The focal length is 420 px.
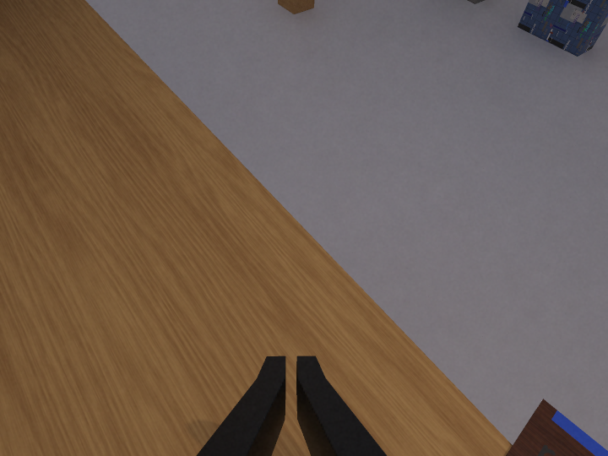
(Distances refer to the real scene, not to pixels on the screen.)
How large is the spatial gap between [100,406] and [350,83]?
81.87 inches

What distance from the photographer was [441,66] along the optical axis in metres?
2.285

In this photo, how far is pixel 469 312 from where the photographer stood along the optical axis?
1.377m

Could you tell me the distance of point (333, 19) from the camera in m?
2.562

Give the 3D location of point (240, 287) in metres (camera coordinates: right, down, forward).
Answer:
(-0.054, 0.051, 0.362)

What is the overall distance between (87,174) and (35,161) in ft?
0.201

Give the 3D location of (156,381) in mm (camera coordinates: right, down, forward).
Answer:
(-108, 112, 311)

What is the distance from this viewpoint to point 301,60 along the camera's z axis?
2265mm

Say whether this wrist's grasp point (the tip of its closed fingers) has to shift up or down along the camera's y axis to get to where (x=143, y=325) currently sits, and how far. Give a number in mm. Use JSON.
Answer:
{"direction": "down", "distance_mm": 29}

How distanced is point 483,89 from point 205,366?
224.5 centimetres

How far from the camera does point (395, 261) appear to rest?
4.889 feet

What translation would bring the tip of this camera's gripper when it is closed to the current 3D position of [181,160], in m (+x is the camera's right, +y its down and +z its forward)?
(-0.128, -0.122, 0.313)

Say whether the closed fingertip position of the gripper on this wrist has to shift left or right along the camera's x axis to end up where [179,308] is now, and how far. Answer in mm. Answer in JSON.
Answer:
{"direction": "left", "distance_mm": 98}

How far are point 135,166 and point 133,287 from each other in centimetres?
14.8

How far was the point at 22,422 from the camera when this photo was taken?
0.290 metres

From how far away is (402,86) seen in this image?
7.063ft

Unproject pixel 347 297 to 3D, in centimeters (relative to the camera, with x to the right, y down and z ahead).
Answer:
(3.7, 5.9, 36.0)

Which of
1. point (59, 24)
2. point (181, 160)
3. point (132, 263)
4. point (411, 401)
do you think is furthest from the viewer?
point (59, 24)

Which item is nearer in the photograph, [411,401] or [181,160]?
[411,401]

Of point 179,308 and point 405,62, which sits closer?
point 179,308

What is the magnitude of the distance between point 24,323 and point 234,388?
0.177 m

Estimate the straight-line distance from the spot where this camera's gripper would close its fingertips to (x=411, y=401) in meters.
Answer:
0.203

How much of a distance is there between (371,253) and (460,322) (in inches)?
14.41

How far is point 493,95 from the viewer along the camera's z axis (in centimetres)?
213.5

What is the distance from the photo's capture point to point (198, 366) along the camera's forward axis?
0.319 m

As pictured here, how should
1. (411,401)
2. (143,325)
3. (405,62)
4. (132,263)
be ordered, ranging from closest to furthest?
(411,401)
(143,325)
(132,263)
(405,62)
